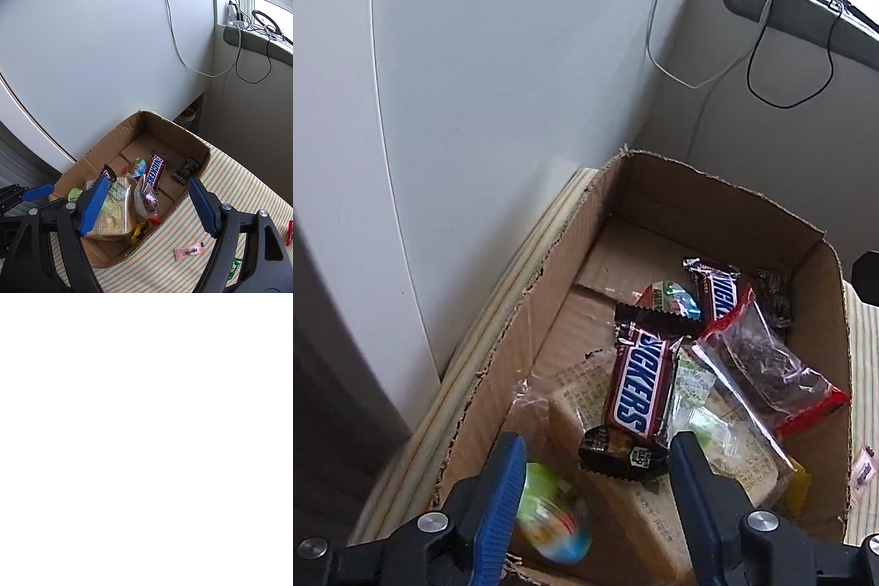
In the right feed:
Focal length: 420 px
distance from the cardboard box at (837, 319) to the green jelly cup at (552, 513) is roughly 20.0 cm
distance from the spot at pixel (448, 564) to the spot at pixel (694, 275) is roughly 23.5 cm
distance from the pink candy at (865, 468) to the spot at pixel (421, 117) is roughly 31.8 cm
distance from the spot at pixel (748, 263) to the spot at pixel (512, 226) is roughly 17.7 cm
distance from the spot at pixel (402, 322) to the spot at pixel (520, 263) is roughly 13.9 cm
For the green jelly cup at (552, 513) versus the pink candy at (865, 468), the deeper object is the pink candy.
